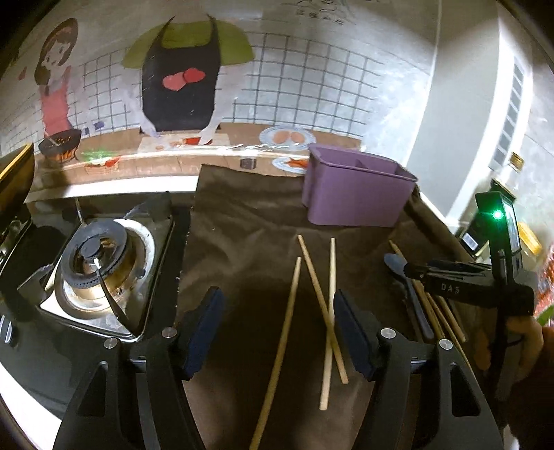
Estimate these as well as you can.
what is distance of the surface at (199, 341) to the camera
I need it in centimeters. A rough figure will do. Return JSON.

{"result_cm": 8}

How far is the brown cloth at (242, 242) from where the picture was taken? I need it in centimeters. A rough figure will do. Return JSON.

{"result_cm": 28}

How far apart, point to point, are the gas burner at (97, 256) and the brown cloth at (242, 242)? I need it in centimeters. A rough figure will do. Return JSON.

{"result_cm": 20}

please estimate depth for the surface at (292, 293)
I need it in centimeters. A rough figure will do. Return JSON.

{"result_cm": 24}

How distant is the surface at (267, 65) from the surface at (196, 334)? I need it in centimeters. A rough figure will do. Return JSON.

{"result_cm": 41}

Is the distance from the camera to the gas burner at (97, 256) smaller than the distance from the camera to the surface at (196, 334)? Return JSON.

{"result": false}

